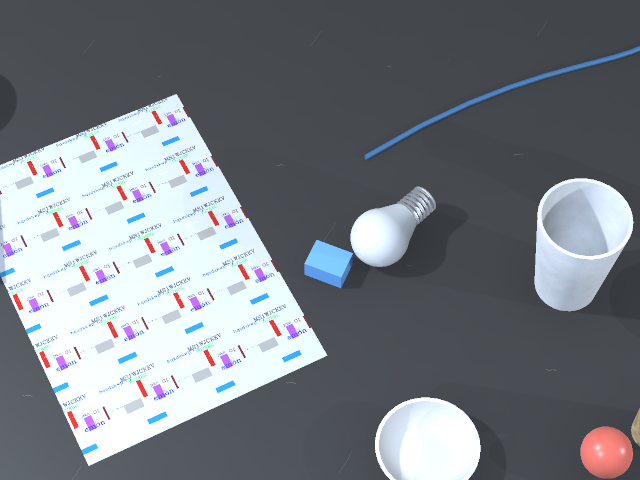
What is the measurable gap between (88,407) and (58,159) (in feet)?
0.80

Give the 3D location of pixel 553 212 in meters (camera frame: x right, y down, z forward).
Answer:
(0.188, -0.022, 1.178)

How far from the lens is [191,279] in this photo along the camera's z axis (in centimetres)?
123.0

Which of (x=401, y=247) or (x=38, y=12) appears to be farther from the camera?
(x=38, y=12)

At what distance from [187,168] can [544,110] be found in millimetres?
325

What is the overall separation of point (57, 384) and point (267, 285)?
191 mm

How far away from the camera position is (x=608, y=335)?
1.21 m

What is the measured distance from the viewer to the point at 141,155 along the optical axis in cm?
129.5

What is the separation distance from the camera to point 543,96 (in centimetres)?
133.0

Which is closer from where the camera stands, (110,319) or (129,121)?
(110,319)

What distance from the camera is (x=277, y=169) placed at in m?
1.29

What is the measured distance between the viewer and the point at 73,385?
1.18m

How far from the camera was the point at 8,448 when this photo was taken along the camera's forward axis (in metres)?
1.15

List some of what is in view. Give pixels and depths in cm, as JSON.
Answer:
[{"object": "bulb", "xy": [390, 228], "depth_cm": 120.2}, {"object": "block", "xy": [328, 263], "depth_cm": 121.7}]

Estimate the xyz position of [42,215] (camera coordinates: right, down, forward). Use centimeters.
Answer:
(-23.9, -2.1, 126.2)

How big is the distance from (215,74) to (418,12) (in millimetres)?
202

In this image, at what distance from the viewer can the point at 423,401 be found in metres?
1.15

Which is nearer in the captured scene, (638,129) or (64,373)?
(64,373)
